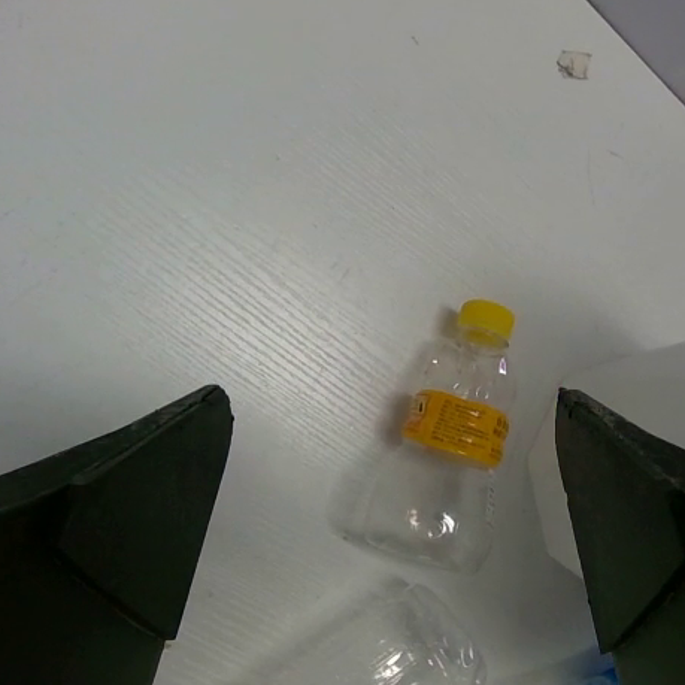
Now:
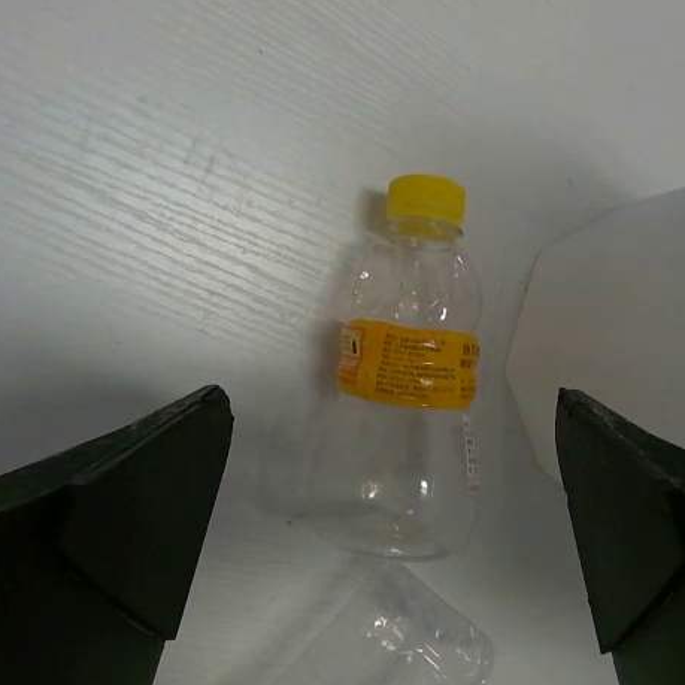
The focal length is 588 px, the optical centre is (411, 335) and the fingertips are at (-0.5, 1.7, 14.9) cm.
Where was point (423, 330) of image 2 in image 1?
[471, 402]
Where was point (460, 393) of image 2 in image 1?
[490, 452]
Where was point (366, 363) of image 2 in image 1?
[427, 418]
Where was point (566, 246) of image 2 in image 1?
[585, 372]
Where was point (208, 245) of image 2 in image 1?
[333, 323]
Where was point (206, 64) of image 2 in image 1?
[357, 211]
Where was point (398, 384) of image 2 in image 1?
[447, 435]
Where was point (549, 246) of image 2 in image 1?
[575, 373]
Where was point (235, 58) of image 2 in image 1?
[375, 210]
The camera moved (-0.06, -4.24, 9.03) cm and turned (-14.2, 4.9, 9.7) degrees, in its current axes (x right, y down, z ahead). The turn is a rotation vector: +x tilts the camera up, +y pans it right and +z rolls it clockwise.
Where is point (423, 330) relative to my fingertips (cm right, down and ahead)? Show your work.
Match in image 1: (471, 402)
Lens distortion: small
Corrected for the turn = (471, 402) rotated by (14.2, -4.9, -9.7) degrees = (419, 249)
Shift in y = 249 - 330 = -81 px
Pixels from centre = 249 - 335 = -86 px
Depth = (focal length * move down - pixels from centre * move ahead) / shift = (588 * (-4.24) - (-86) * 9.03) / (-81) = (-2493.12 - (-776.58)) / (-81) = -1716.54 / (-81) = 21.2 cm
Right of the camera = (x - centre x) * depth / focal length = (423 - 411) * 21.2 / 588 = 0.4 cm
Down from the camera = (y - centre y) * depth / focal length = (330 - 335) * 21.2 / 588 = -0.2 cm
Offset = (right, down, depth) - fingertips = (0.4, -0.2, 21.2) - (-0.5, 1.7, 14.9) = (0.9, -1.9, 6.3) cm
Would the fingertips close on that exact spot? no
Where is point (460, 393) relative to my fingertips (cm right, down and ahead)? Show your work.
Match in image 1: (490, 452)
Lens distortion: small
Corrected for the turn = (490, 452) rotated by (14.2, -4.9, -9.7) degrees = (444, 295)
Shift in y = 295 - 393 = -98 px
Pixels from centre = 295 - 335 = -40 px
Depth = (focal length * move down - pixels from centre * move ahead) / shift = (588 * (-4.24) - (-40) * 9.03) / (-98) = (-2493.12 - (-361.2)) / (-98) = -2131.92 / (-98) = 21.8 cm
Right of the camera = (x - centre x) * depth / focal length = (460 - 411) * 21.8 / 588 = 1.8 cm
Down from the camera = (y - centre y) * depth / focal length = (393 - 335) * 21.8 / 588 = 2.2 cm
Offset = (right, down, depth) - fingertips = (1.8, 2.2, 21.8) - (-0.5, 1.7, 14.9) = (2.3, 0.5, 6.9) cm
Would the fingertips close on that exact spot? no
